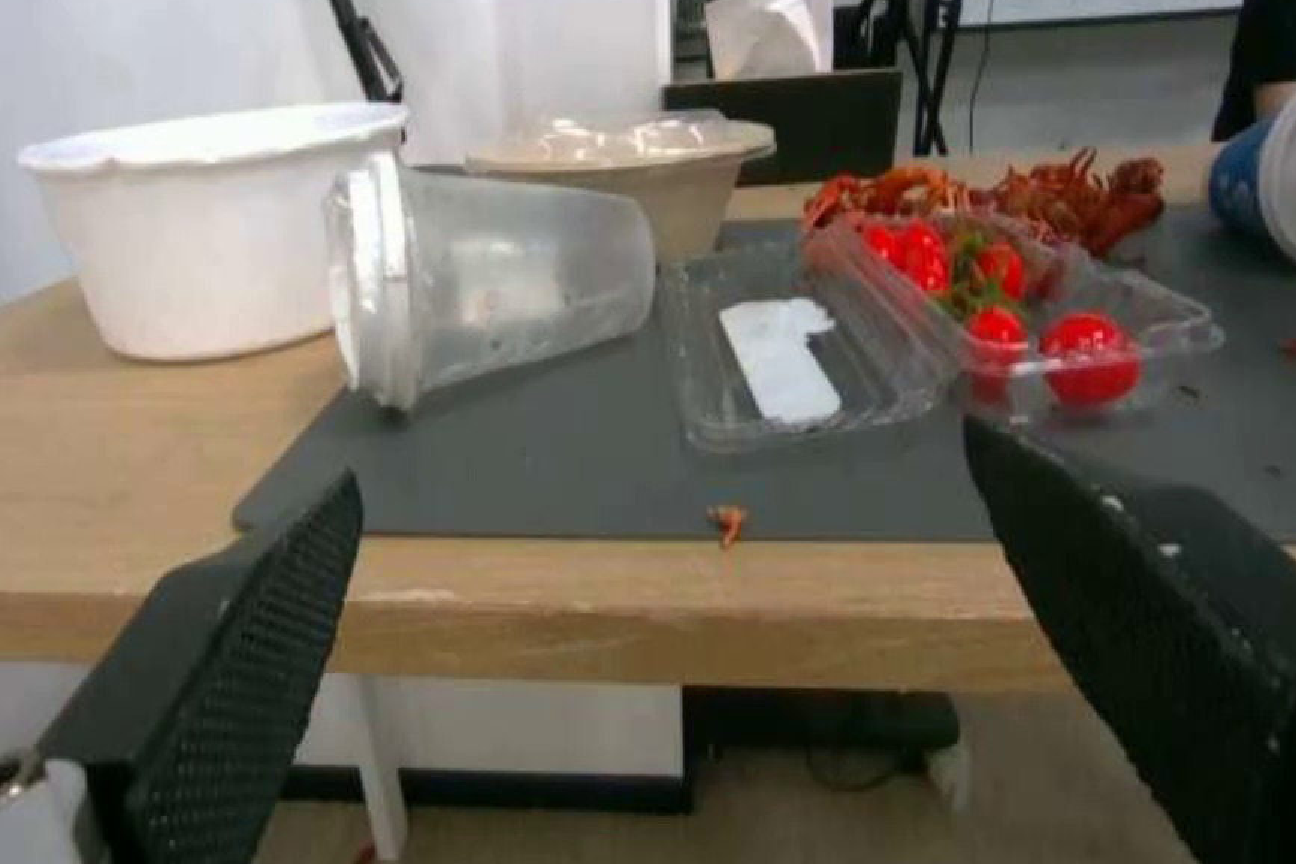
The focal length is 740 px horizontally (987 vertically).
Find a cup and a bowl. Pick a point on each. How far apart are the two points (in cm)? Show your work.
Cup: pixel (461, 275), depth ≈ 33.0 cm
Bowl: pixel (187, 220), depth ≈ 38.4 cm
Gap across the image ≈ 15.5 cm
Depth gap = 38.4 − 33.0 = 5.4 cm
Straight-line distance = √(gap across the image² + depth gap²) = √(15.5² + 5.4²) = 16.4 cm
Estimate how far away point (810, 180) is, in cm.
72.6
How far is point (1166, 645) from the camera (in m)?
0.077
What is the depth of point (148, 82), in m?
0.858
